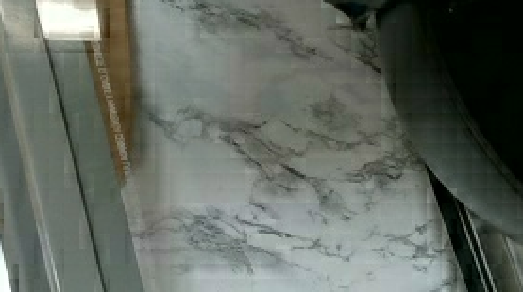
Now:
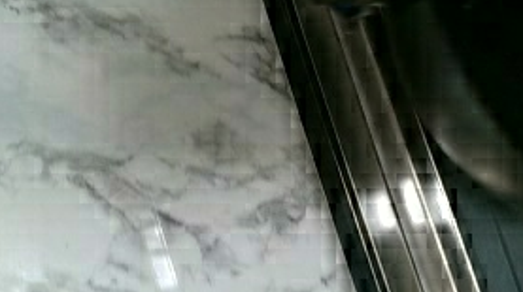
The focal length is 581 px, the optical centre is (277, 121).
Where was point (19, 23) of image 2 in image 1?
[183, 18]
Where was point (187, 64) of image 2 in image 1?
[307, 50]
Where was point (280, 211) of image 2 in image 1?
[381, 171]
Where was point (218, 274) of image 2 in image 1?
[332, 217]
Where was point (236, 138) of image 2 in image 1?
[346, 110]
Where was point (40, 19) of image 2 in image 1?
[198, 15]
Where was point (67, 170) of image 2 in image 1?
[219, 131]
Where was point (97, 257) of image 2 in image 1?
[242, 198]
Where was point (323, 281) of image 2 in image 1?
[418, 229]
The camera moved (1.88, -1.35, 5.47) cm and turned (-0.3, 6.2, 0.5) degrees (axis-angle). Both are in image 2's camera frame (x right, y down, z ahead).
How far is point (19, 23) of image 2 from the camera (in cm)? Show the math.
In image 1: (183, 18)
Lens distortion: small
With the camera's turn undone = (183, 18) rotated by (0.3, -6.2, -0.5) degrees = (116, 13)
Disparity in x = 116 - 19 = 97 px
Pixels from centre = 116 - 277 = -161 px
Depth = (focal length · move right - pixels from centre · move ahead) / disparity = (581 · 1.88 - (-161) · 5.47) / 97 = (1092.28 - (-880.67)) / 97 = 1972.95 / 97 = 20.3 cm
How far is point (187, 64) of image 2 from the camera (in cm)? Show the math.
In image 1: (307, 50)
Lens distortion: small
With the camera's turn undone = (307, 50) rotated by (0.3, -6.2, -0.5) degrees = (243, 47)
Disparity in x = 243 - 187 = 56 px
Pixels from centre = 243 - 277 = -34 px
Depth = (focal length · move right - pixels from centre · move ahead) / disparity = (581 · 1.88 - (-34) · 5.47) / 56 = (1092.28 - (-185.98)) / 56 = 1278.26 / 56 = 22.8 cm
